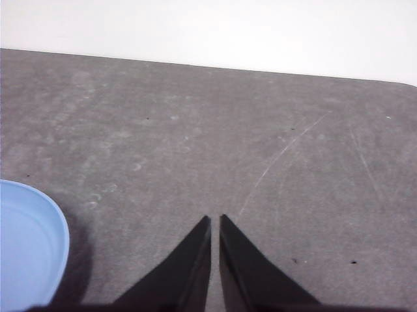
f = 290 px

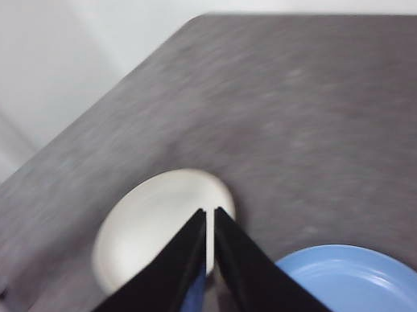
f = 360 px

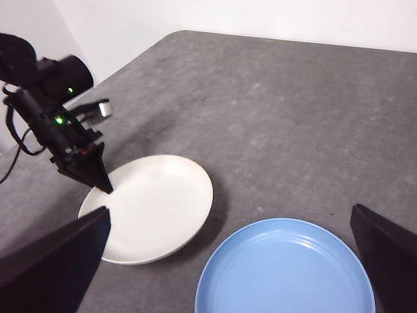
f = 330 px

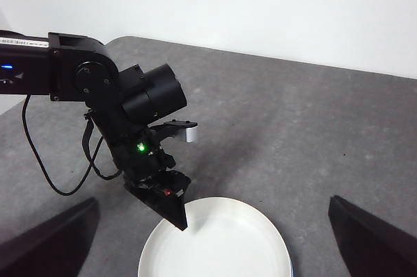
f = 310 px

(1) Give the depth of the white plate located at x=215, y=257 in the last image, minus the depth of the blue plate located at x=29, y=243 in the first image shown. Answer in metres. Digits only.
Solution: 0.212
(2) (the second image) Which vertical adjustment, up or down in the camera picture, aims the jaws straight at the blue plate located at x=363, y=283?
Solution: down
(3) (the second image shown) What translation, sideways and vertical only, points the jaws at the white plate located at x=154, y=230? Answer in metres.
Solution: left 0.077, down 0.245
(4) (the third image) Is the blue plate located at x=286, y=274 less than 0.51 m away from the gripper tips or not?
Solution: Yes.
